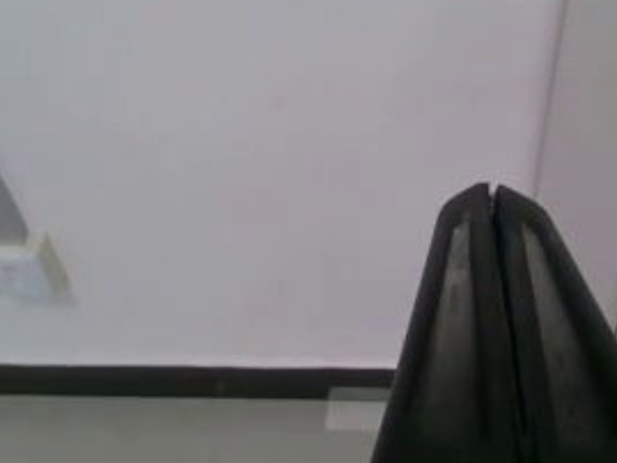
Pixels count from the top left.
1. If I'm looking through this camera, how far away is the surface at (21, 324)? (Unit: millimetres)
I'd estimate 971 millimetres.
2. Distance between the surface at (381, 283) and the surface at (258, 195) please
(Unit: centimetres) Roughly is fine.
Straight line: 18 centimetres.
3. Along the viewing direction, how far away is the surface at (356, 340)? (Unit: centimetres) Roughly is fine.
Around 93 centimetres.
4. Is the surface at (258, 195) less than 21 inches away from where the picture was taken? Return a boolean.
false
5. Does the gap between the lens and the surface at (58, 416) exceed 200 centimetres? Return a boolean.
false
